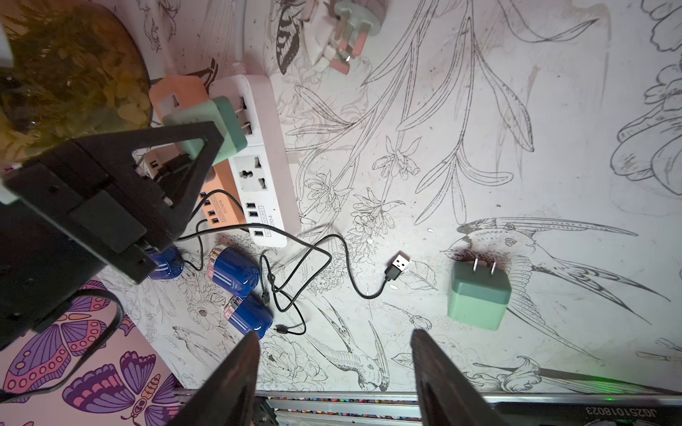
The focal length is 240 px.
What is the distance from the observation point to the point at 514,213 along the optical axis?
0.621 ft

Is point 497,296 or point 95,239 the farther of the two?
point 497,296

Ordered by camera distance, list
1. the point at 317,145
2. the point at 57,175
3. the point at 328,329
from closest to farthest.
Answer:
1. the point at 57,175
2. the point at 317,145
3. the point at 328,329

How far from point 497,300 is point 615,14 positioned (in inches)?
7.16

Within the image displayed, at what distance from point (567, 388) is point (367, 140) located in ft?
0.95

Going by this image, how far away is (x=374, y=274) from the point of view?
0.865ft

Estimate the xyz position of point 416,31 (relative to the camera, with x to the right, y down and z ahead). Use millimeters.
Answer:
(59, -118, 171)

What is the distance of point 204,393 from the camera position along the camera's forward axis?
0.07 m

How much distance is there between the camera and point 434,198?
0.21 metres

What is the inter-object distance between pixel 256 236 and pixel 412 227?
0.17m

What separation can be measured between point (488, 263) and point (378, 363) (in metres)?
0.19

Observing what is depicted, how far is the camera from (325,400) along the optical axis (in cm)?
40.0

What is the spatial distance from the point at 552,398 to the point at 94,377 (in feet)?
3.01

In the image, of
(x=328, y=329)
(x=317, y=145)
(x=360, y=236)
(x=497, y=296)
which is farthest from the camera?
(x=328, y=329)

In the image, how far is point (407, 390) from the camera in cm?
31.3

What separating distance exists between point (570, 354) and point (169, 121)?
378 mm

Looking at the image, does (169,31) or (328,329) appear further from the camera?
(328,329)

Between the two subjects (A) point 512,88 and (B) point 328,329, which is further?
(B) point 328,329

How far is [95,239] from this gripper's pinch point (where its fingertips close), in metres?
0.12

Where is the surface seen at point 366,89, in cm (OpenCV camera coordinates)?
(2.6, -9.1, 19.8)

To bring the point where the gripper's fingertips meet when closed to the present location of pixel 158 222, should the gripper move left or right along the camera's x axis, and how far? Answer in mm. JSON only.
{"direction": "left", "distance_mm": 103}

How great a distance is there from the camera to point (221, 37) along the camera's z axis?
229 mm

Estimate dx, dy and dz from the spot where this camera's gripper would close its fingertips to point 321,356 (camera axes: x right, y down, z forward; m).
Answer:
(-0.021, 0.156, 0.263)

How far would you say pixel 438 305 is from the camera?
247mm

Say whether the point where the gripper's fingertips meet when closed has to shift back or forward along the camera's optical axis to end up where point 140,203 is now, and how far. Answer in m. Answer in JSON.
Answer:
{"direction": "forward", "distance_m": 0.037}

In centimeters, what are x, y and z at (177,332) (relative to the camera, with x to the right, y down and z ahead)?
(-34.9, 25.5, 53.1)

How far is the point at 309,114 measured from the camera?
224 millimetres
